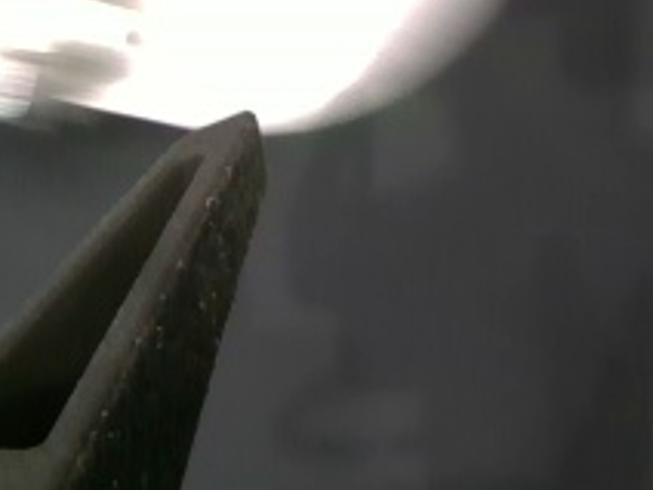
Which is farther away in this picture, the spot at pixel [491, 81] or the spot at pixel [146, 334]? Answer in a sentence.
The spot at pixel [491, 81] is the more distant one.

Not the pixel distance, the real one: how far is the spot at pixel [146, 334] from the spot at pixel [426, 238]? Tell me briefly.
Estimated: 15.2 cm.

From the camera, how far is the spot at pixel [602, 442]? Tell me briefly.
Roughly 24.6 cm from the viewpoint.

The spot at pixel [121, 426] or the spot at pixel [426, 238], which one's closer? Tell me briefly.
Closer: the spot at pixel [121, 426]

Tell me the distance from the viewpoint to the spot at pixel [559, 325]. Tell me briefly.
Roughly 24.0 cm.

Depth reading at the spot at pixel [442, 457]? Tell me briefly.
Estimated at 25.6 cm.

